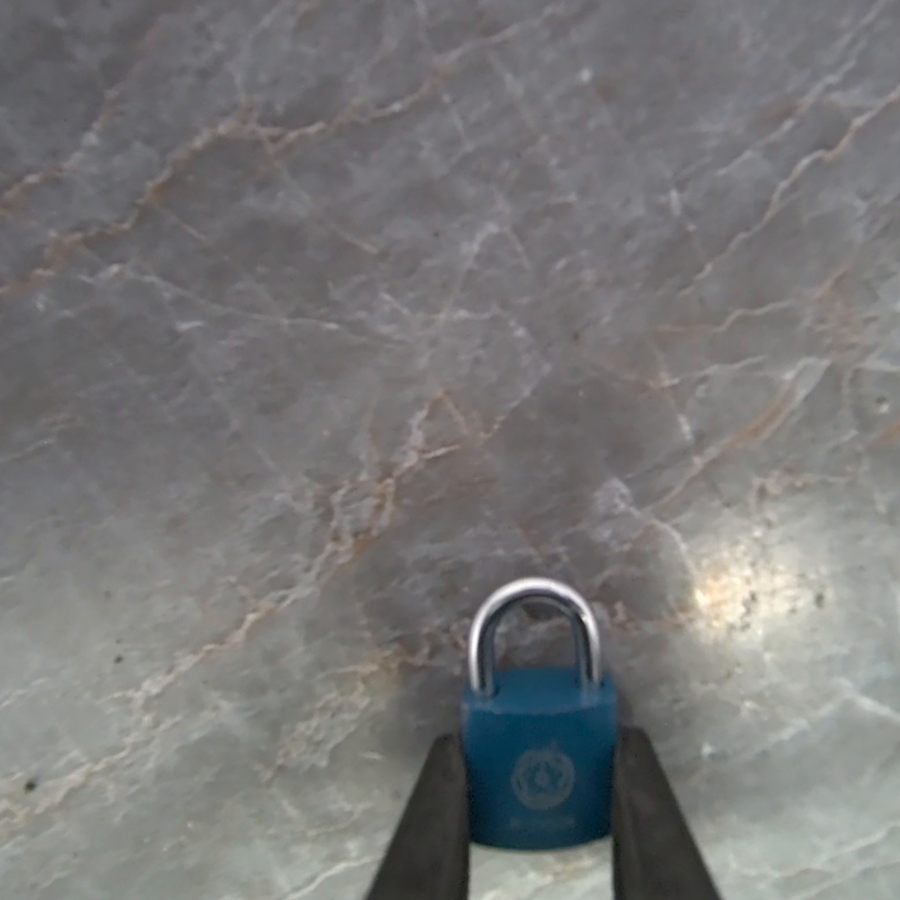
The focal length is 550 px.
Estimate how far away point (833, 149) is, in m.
0.08
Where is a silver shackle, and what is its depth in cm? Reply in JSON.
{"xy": [531, 589], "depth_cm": 9.1}
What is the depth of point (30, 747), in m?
0.10
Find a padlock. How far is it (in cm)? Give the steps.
Pixel: (537, 716)
Opposite edges: (462, 713), (616, 713)
Span in pixels = 616 - 462 = 154 px
Real span ≈ 2.4 cm
Depth = focal length · real span / span in pixels = 550 · 2.4 / 154 = 8.6 cm
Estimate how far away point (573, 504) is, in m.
0.09
